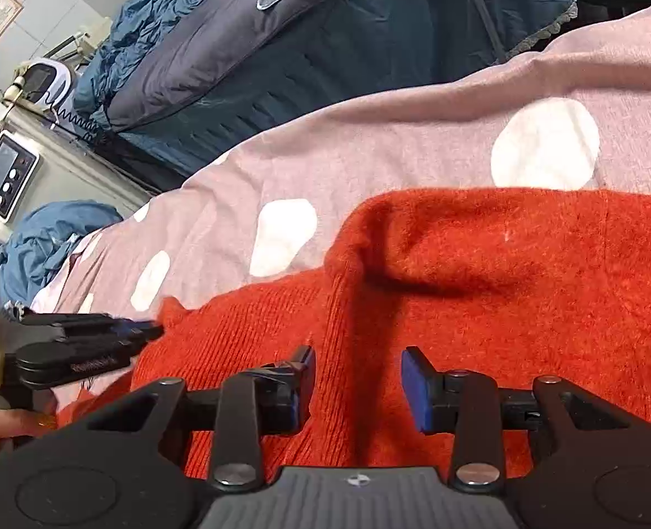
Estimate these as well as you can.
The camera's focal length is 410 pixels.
1. I need the actual distance from the spot at <532, 166> to the spot at <435, 128>, not the on-screen one. Spell it out.
Eight centimetres
2. I need the actual distance from the spot at <474, 283> to the spot at <634, 228>, not the on-screen one. Spell it out.
Seven centimetres
3. I need the actual distance from the spot at <382, 265> to the spot at <537, 97>, not the on-screen one. Spell it out.
Thirteen centimetres
4. I'd like the distance from the camera to the spot at <435, 128>. Spell it out.
Twenty-five centimetres
5. So how much further back is the spot at <382, 265> than the spot at <634, 228>, then? Spell it out.
Six centimetres
